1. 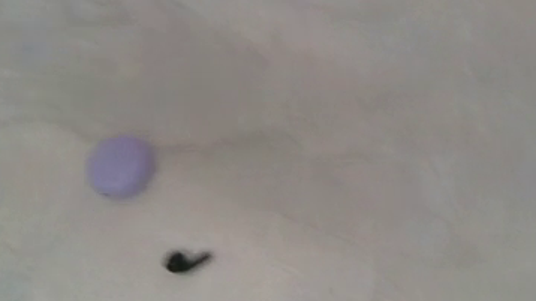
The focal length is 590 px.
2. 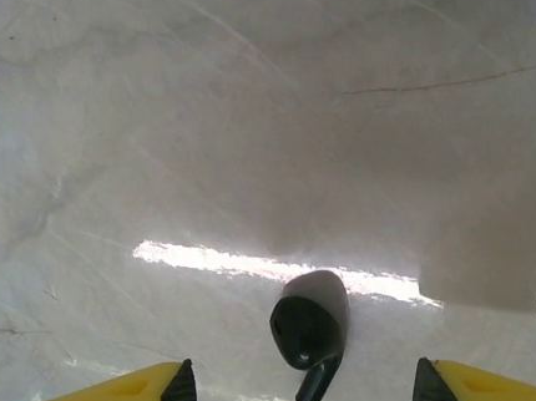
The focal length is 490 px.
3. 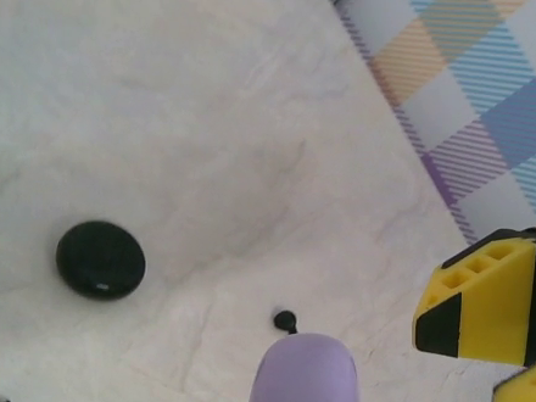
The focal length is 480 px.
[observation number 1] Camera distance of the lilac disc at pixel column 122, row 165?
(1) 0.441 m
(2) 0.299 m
1

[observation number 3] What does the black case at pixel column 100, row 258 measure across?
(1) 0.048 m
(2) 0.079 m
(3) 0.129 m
1

